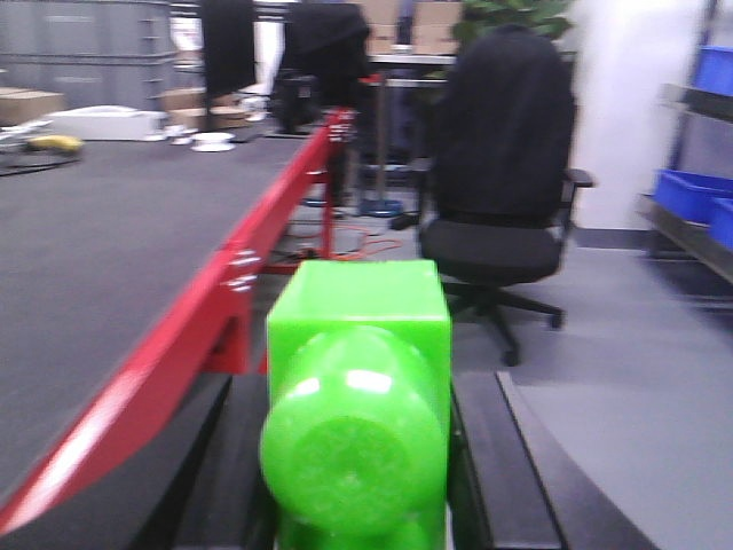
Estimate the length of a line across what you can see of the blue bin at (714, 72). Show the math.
Real size ≈ 17.2 cm
Edge pixels: (714, 47), (714, 92)
Size in pixels = 92 - 47 = 45 px
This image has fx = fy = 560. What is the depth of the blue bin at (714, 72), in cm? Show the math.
Distance from the camera = focal length · real size / size in pixels = 560 · 17.2 / 45 = 214.0 cm
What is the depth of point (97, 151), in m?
1.57
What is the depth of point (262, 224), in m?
1.12
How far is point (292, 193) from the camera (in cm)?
139.6
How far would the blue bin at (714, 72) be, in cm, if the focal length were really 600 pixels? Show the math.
Distance from the camera = focal length · real size / size in pixels = 600 · 17.2 / 45 = 229.3 cm
